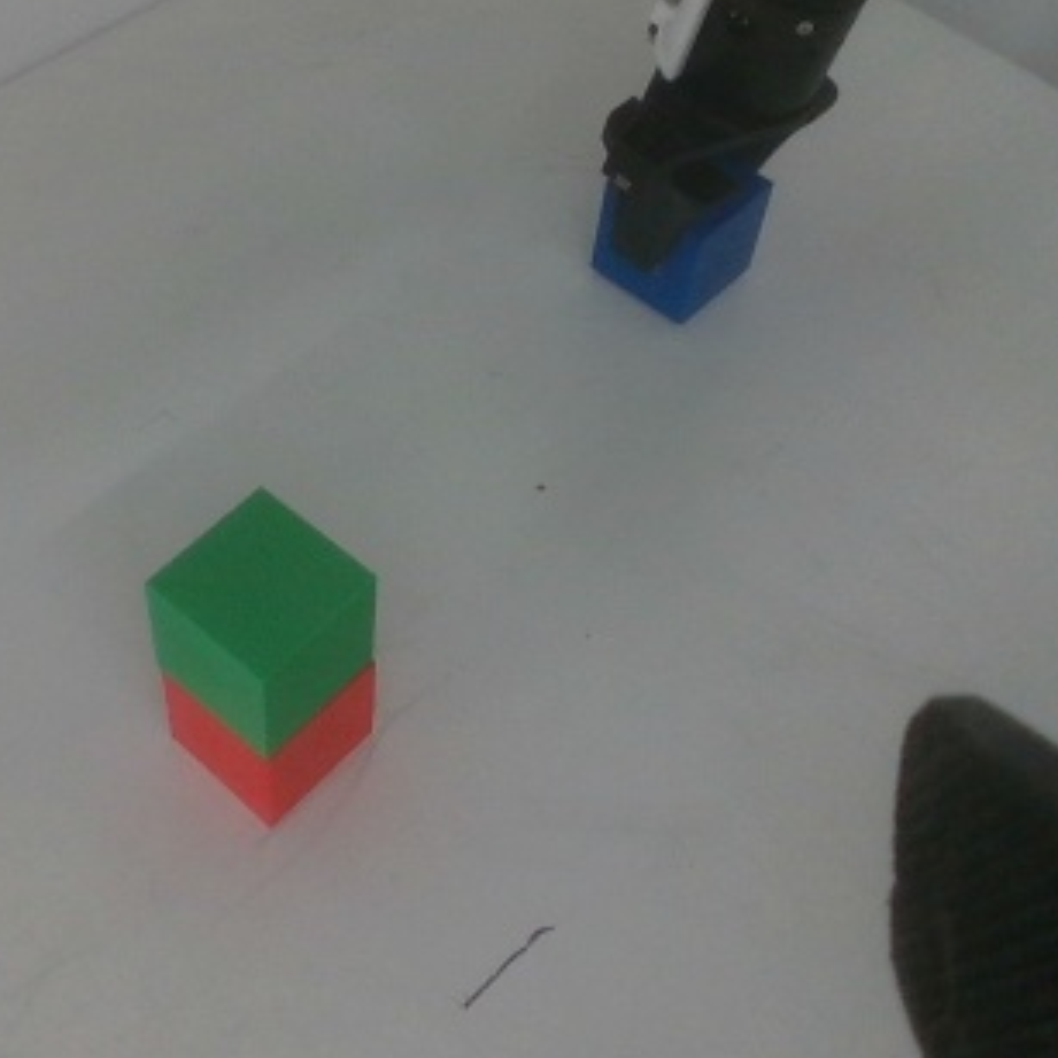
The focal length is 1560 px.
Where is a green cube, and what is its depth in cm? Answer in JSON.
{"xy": [260, 597], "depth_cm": 46.1}
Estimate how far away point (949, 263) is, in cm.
69.9
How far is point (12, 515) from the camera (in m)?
0.622
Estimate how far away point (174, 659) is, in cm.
49.0
